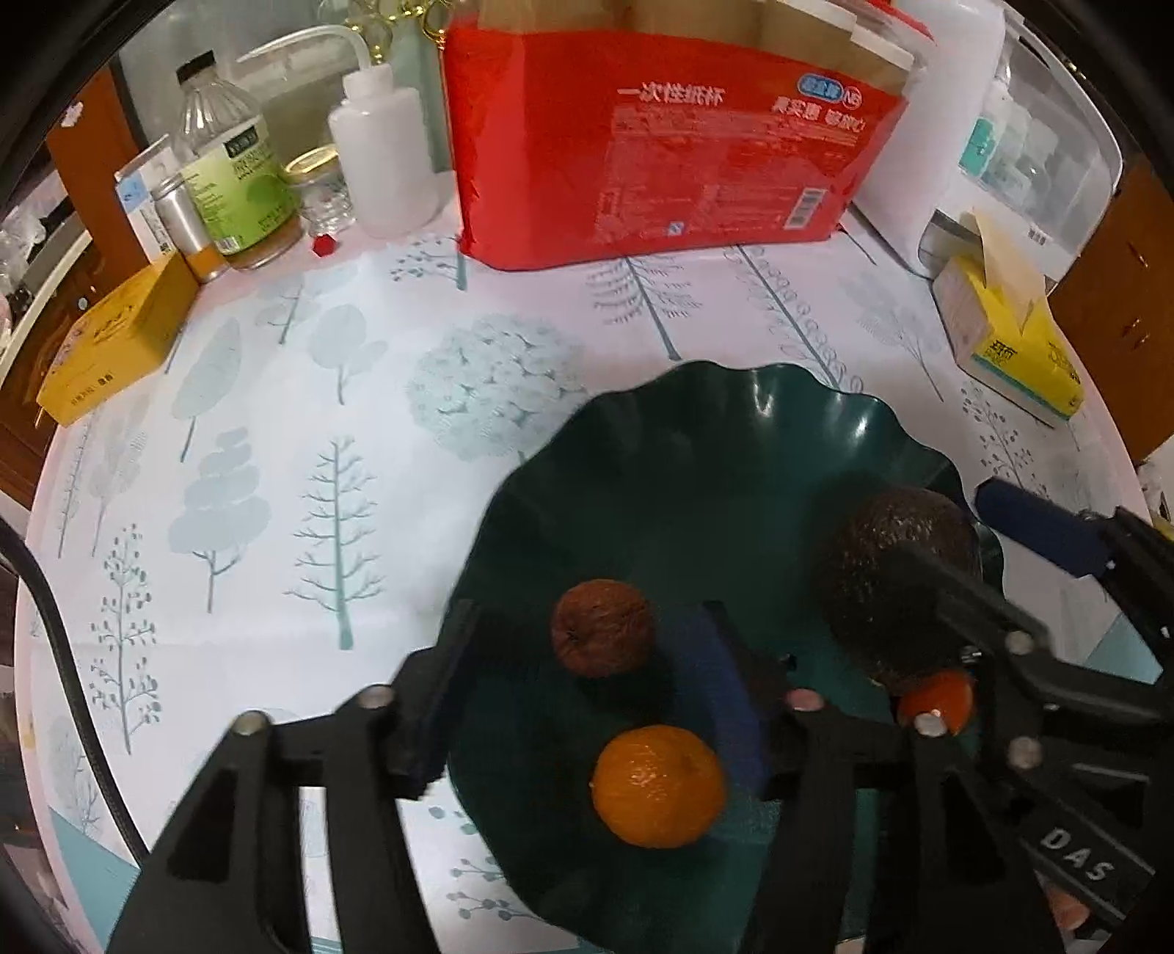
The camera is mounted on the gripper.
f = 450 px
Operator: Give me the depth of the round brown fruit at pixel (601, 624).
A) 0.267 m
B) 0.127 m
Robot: B
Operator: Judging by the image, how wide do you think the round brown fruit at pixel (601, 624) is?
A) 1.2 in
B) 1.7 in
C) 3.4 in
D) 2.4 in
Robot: A
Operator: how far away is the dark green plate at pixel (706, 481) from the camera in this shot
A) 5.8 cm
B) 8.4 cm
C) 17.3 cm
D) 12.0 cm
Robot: C
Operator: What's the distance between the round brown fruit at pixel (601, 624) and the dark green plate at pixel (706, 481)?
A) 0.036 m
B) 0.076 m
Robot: B
